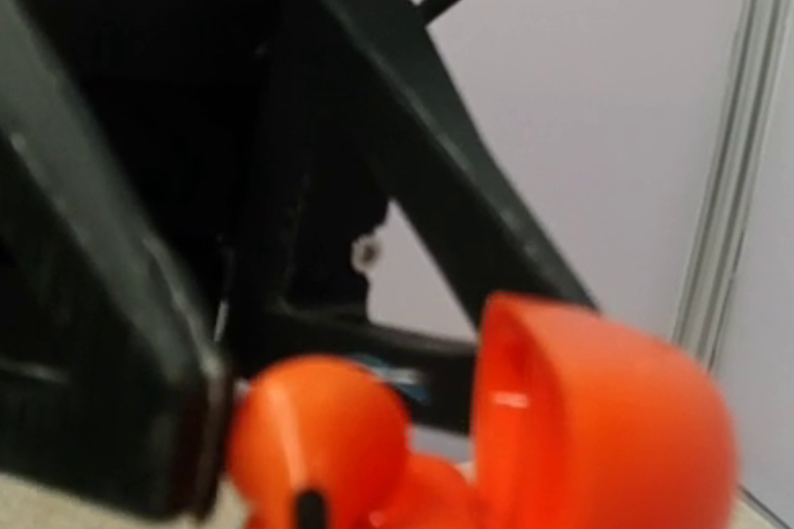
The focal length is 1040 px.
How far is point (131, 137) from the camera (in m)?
0.153
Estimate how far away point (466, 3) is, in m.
0.805
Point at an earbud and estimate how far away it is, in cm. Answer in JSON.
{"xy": [319, 431], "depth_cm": 8.0}
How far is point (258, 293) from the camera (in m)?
0.162
